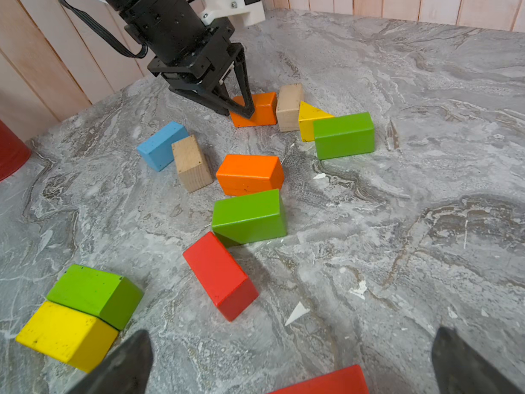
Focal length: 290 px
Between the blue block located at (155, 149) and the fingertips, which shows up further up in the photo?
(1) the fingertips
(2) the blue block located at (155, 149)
(2)
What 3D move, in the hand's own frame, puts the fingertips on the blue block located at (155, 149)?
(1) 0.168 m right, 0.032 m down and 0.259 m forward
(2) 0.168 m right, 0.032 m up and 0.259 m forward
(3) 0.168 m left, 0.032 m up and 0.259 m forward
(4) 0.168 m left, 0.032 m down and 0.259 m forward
(4)
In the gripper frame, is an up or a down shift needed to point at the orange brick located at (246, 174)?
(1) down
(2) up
(1)
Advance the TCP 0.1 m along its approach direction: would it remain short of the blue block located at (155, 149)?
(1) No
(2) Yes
(2)
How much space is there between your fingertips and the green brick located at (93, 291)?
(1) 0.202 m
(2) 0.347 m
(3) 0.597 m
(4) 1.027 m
(1)
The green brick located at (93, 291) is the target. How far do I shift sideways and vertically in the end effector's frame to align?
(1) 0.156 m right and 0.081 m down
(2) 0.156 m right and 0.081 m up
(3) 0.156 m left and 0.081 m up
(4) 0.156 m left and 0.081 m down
(4)
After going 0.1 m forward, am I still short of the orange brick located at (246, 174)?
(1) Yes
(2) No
(1)
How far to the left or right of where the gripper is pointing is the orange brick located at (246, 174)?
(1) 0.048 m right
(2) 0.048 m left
(2)
